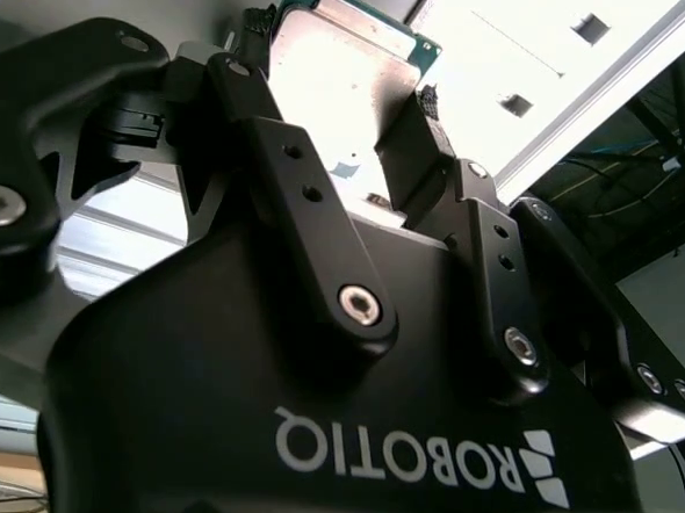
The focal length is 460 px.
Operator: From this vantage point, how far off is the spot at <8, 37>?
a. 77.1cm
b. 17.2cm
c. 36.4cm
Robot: b
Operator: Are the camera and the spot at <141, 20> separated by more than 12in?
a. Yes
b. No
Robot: b
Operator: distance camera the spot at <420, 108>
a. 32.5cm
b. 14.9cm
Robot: b
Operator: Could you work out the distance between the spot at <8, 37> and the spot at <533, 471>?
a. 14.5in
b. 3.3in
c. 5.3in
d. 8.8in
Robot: d
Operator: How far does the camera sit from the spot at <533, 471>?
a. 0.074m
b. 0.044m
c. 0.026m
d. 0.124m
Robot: a
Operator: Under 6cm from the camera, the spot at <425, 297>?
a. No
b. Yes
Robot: a
